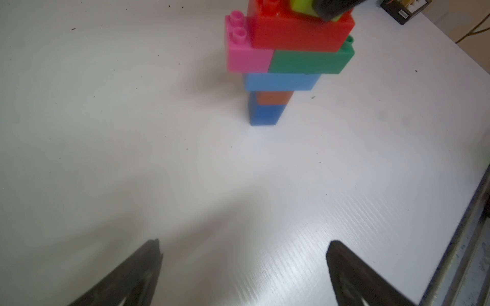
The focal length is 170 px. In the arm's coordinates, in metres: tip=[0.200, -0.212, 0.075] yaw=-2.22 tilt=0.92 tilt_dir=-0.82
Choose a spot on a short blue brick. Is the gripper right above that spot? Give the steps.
Short blue brick: pixel (259, 82)
Spot straight below the gripper: (228, 244)
Gap right in the picture ≈ 0.010 m
Gap up in the picture ≈ 0.108 m
Picture right, in the arm's axes = (cos(yaw), sin(yaw)) = (cos(-2.22), sin(-2.22)) = (-0.605, -0.797)
Picture up, in the arm's axes = (-sin(yaw), cos(yaw)) = (0.797, -0.605)
Move = gap right × picture right + gap up × picture up = 0.010 × (-0.605, -0.797) + 0.108 × (0.797, -0.605) = (0.080, -0.073) m
Goal = tip + move = (0.200, -0.212) + (0.080, -0.073) = (0.280, -0.285) m
Length of the move = √(0.080² + (-0.073)²) = 0.108 m
Lined up (within 0.02 m)? 0.108 ≥ 0.02, so no
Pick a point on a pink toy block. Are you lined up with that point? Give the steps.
Pink toy block: pixel (247, 60)
Spot straight below the gripper: (228, 244)
Gap right in the picture ≈ -0.004 m
Gap up in the picture ≈ 0.106 m
Picture right, in the arm's axes = (cos(yaw), sin(yaw)) = (cos(-2.22), sin(-2.22)) = (-0.605, -0.797)
Picture up, in the arm's axes = (-sin(yaw), cos(yaw)) = (0.797, -0.605)
Move = gap right × picture right + gap up × picture up = -0.004 × (-0.605, -0.797) + 0.106 × (0.797, -0.605) = (0.087, -0.061) m
Goal = tip + move = (0.200, -0.212) + (0.087, -0.061) = (0.287, -0.273) m
Length of the move = √(0.087² + (-0.061)²) = 0.106 m
Lined up (within 0.02 m)? 0.106 ≥ 0.02, so no
